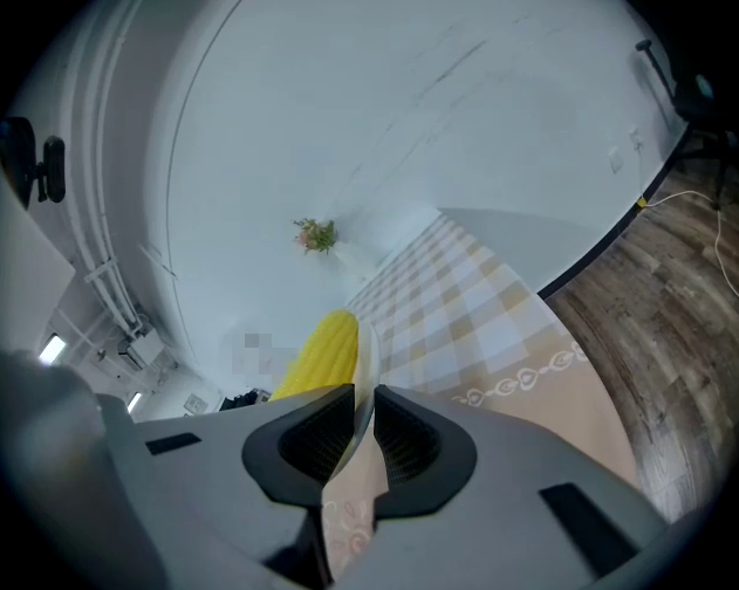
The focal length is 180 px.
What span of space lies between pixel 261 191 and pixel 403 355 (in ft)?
2.704

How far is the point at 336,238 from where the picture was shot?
69.7 centimetres

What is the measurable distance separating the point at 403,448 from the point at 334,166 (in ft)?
2.430

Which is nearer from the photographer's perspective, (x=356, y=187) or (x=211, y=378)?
(x=356, y=187)

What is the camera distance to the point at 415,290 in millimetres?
366

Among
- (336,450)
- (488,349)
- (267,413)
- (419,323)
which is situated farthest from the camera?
(419,323)

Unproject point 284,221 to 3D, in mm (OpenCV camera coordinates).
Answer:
(-376, -323, 702)

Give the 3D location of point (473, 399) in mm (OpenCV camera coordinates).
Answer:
(97, 97, 137)

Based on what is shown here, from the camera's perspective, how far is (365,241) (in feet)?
2.355

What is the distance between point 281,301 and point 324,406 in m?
1.053

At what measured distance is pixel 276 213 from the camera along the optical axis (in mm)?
681

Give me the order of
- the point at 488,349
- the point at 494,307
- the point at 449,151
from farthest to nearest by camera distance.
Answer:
the point at 449,151 → the point at 494,307 → the point at 488,349

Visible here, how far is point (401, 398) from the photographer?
85mm

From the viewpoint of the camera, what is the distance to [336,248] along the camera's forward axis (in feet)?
2.274

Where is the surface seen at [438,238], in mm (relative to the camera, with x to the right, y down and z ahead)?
(177, -145, 425)

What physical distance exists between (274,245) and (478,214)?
89.4 centimetres

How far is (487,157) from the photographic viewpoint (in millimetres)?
449

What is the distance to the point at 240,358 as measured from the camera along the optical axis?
3.722 feet

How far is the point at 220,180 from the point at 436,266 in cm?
98.9

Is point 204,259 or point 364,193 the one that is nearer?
point 364,193

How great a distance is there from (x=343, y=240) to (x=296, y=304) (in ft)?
1.677

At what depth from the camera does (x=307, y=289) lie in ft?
3.000

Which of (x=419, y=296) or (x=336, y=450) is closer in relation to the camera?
(x=336, y=450)
